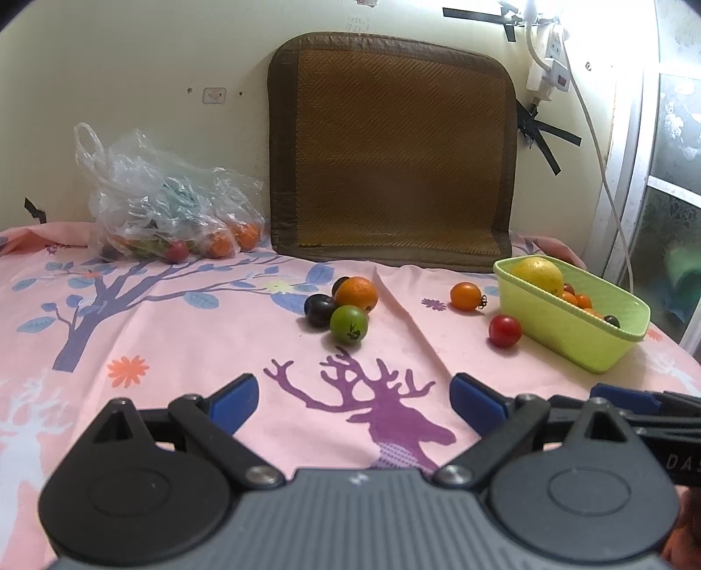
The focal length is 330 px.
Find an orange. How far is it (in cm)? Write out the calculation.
Location: (359, 291)
Edge pixels: (338, 288), (378, 297)
Apparent size = √((378 − 338)² + (297 − 288)²) = 41 px
Physical size ≈ 3.4 cm
Depth = focal length × physical size / apparent size = 330 × 3.4 / 41 = 27.4 cm
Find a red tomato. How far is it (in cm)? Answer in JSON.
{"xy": [504, 329], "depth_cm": 25.4}
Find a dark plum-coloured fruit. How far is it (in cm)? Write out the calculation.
Location: (320, 305)
Edge pixels: (311, 325), (325, 295)
Apparent size = √((325 − 311)² + (325 − 295)²) = 33 px
Physical size ≈ 2.6 cm
Depth = focal length × physical size / apparent size = 330 × 2.6 / 33 = 26.0 cm
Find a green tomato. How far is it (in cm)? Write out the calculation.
Location: (349, 321)
Edge pixels: (348, 305), (348, 343)
Apparent size = 343 − 305 = 38 px
Physical size ≈ 2.8 cm
Depth = focal length × physical size / apparent size = 330 × 2.8 / 38 = 24.3 cm
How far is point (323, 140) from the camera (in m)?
0.399
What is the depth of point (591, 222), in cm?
56.4
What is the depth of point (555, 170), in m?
0.493
